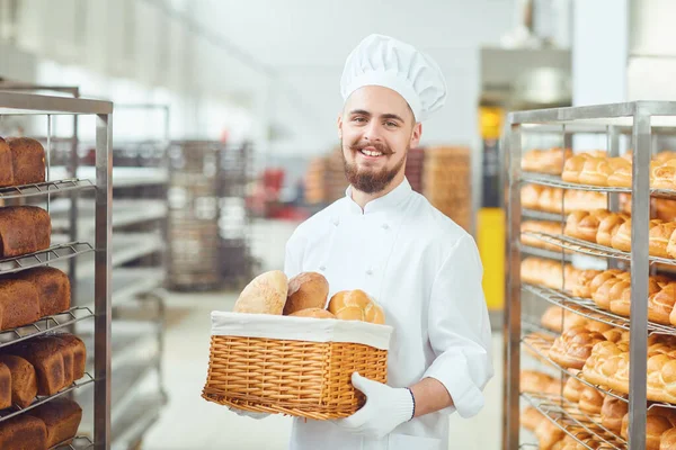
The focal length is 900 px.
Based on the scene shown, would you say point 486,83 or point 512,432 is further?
point 486,83

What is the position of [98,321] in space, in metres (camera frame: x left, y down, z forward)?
(0.58, 0.23, 2.17)

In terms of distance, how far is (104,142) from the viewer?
2.13m

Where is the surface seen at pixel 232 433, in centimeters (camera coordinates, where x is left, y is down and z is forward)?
(60, 119, 514)

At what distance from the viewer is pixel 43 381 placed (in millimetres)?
2135

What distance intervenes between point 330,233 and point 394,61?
0.46 meters

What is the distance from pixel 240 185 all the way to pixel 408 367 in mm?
8522

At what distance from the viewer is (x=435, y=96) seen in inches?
86.3

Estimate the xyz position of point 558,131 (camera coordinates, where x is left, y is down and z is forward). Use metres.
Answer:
(-0.77, -0.33, 3.16)

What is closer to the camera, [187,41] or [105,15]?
[105,15]

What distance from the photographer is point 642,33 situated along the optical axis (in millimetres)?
4469

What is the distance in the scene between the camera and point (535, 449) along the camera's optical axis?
12.0ft

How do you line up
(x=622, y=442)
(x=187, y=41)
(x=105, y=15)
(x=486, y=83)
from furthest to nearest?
(x=187, y=41) > (x=105, y=15) > (x=486, y=83) > (x=622, y=442)

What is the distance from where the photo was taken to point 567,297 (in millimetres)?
2756

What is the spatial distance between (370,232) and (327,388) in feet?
1.84

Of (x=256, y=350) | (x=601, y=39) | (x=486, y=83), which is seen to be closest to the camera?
(x=256, y=350)

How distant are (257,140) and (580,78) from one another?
59.3 ft

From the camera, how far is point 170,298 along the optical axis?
9875 mm

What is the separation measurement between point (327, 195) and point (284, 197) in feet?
27.7

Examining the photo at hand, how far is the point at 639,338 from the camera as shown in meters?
2.09

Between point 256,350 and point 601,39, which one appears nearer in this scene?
point 256,350

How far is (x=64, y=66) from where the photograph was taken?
10.4 metres

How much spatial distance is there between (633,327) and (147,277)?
3641 mm
